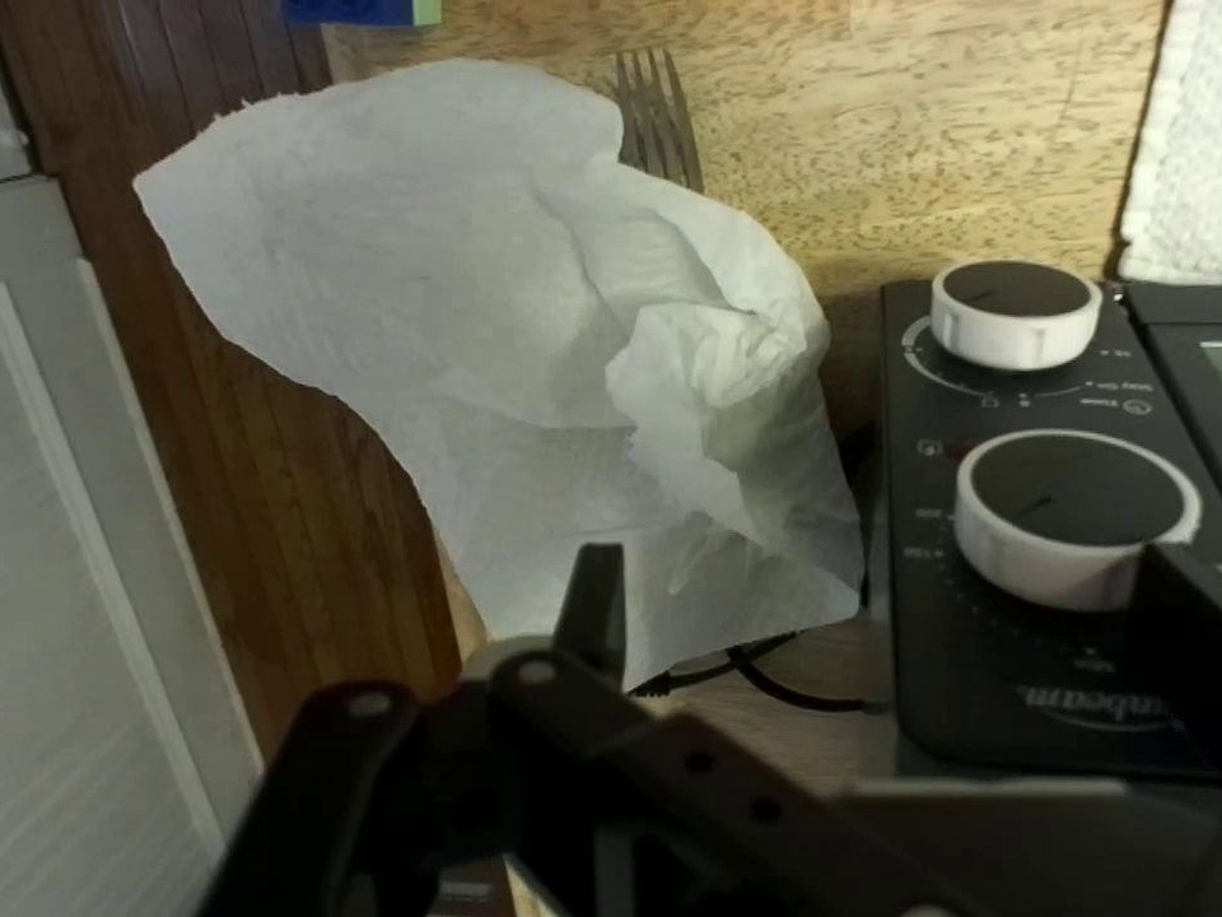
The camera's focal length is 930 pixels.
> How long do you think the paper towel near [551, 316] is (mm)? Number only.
240
